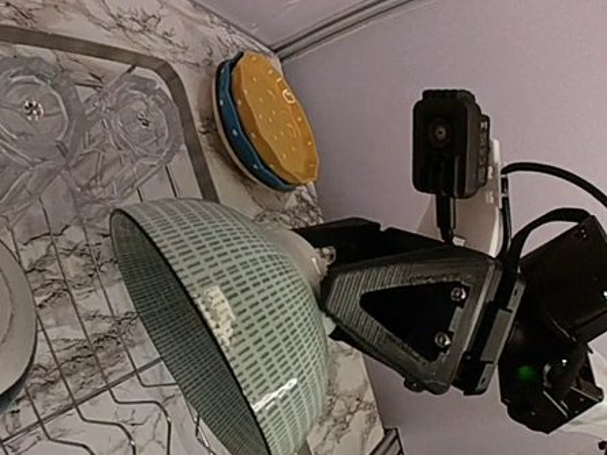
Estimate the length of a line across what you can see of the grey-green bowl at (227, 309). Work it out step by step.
Real size ≈ 8.6 cm
Opposite edges: (161, 200), (306, 438)
Size in pixels = √((306 - 161)² + (438 - 200)²) = 279 px
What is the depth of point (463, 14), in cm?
67.1
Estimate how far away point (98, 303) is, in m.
0.322
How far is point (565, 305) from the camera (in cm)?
25.2
